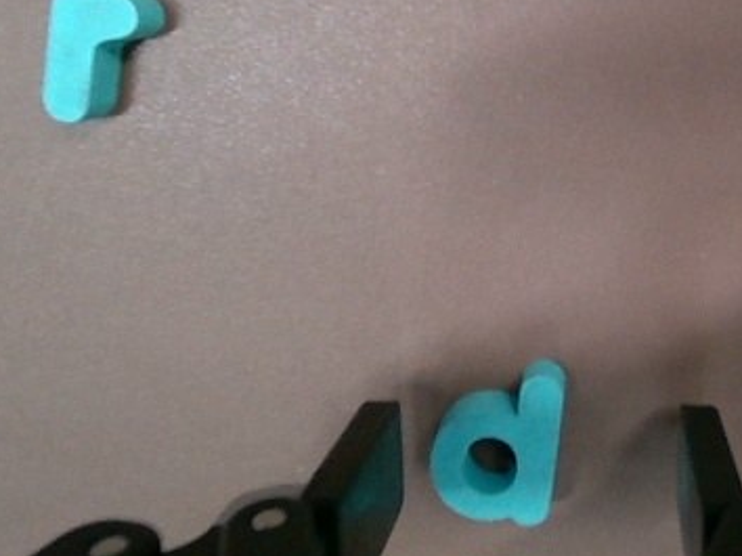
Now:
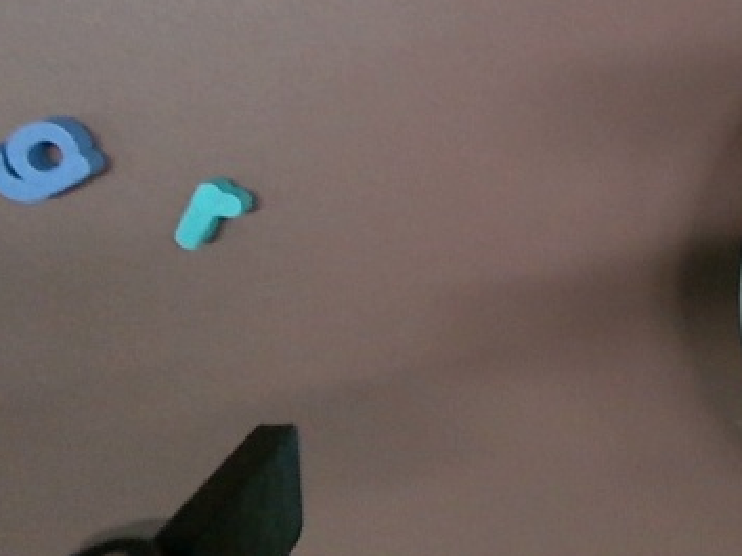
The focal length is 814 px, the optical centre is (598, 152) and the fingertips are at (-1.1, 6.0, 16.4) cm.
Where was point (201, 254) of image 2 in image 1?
[108, 140]
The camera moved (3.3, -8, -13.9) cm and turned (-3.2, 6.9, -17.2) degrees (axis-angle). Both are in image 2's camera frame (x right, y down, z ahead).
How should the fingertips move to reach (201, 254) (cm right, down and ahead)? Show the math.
In image 1: (108, 140)
Lens distortion: small
Without the rotation = (108, 140) rotated by (3.2, -6.9, 17.2) degrees = (-4, -81)
Disparity in y = -81 - 254 = -335 px
Pixels from centre = -81 - 152 = -233 px
Depth = (focal length * move down - pixels from centre * move ahead) / disparity = (814 * (-8) - (-233) * (-13.9)) / (-335) = (-6512 - 3238.7) / (-335) = -9750.7 / (-335) = 29.1 cm
Right of the camera = (x - centre x) * depth / focal length = (201 - 598) * 29.1 / 814 = -14.2 cm
Down from the camera = (y - centre y) * depth / focal length = (254 - 152) * 29.1 / 814 = 3.6 cm
From the fingertips = (right, down, depth) - fingertips = (-14.2, 3.6, 29.1) - (-1.1, 6.0, 16.4) = (-13.1, -2.4, 12.7) cm
Between the fingers? no
